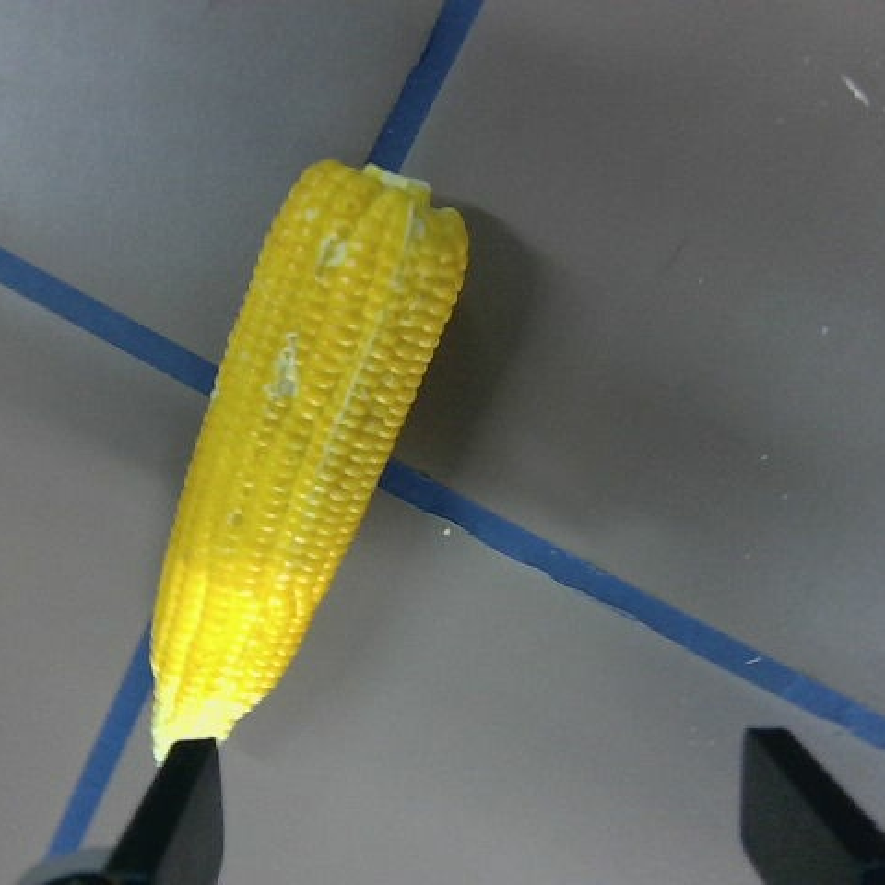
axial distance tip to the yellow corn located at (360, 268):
5.5 centimeters
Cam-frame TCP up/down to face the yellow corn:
Up
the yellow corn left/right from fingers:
2.4 centimeters to the left
